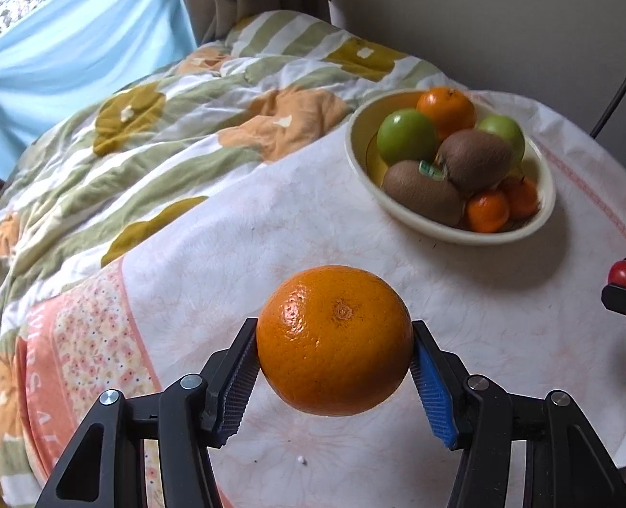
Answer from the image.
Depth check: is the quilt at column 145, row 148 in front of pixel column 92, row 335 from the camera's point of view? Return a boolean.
false
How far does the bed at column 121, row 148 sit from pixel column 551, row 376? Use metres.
~0.868 metres
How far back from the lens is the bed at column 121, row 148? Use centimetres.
Roughly 59.6 centimetres from the viewpoint.
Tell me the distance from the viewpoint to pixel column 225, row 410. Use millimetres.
It's roughly 72 millimetres from the lens.
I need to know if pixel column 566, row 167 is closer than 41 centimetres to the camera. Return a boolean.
true
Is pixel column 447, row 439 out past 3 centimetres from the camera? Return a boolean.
true
